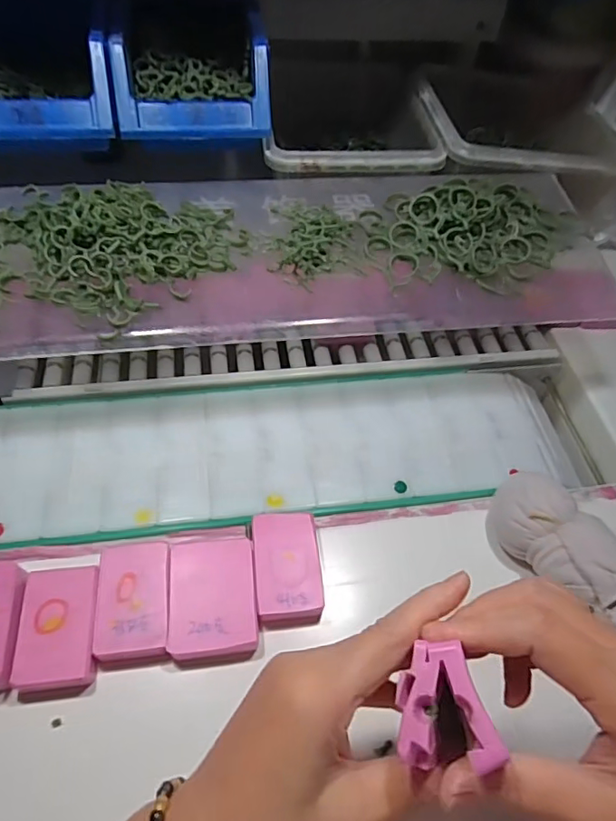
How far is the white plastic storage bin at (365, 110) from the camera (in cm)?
53.6
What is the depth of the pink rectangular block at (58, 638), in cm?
32.8
